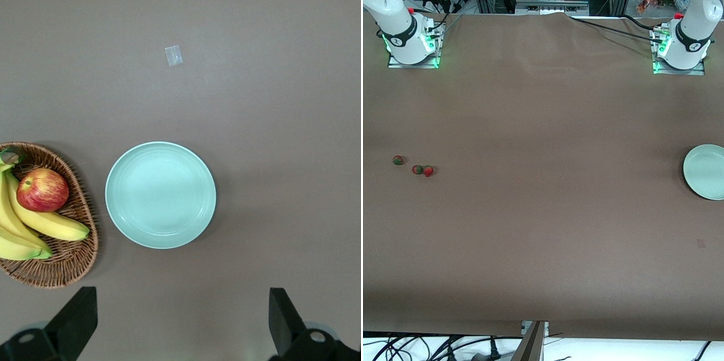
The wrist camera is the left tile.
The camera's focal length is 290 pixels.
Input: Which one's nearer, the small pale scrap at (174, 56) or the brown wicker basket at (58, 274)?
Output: I'd say the small pale scrap.
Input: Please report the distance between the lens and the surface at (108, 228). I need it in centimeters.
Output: The surface at (108, 228) sits about 56.9 cm away.
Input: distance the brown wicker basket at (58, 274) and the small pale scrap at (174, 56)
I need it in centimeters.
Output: Looks like 45.8 cm.
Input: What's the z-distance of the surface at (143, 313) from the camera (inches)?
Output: Around 23.7 in.
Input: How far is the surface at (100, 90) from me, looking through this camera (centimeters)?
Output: 51.7 cm from the camera.
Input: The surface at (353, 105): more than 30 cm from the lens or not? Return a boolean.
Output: True
